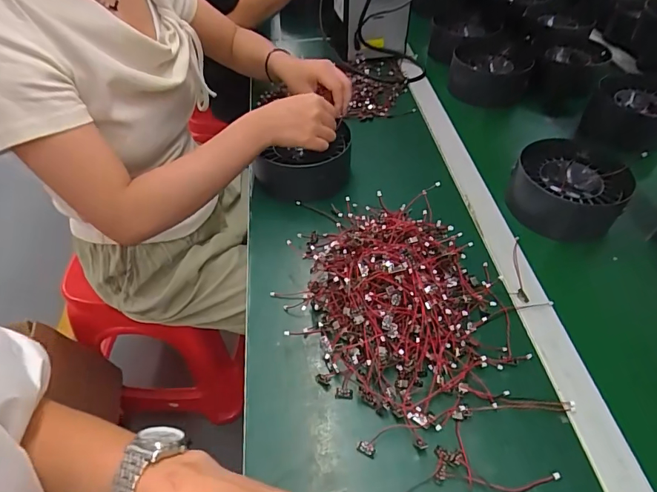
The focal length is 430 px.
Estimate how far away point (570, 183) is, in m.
0.571
